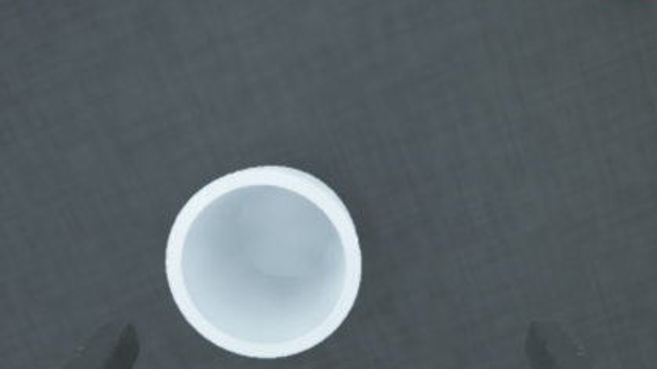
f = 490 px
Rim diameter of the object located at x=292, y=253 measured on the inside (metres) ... 0.049m
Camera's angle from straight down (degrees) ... 7 deg
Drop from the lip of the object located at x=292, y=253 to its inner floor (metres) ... 0.047m
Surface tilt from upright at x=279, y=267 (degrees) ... 89 deg
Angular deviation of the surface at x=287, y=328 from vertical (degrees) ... 2 deg
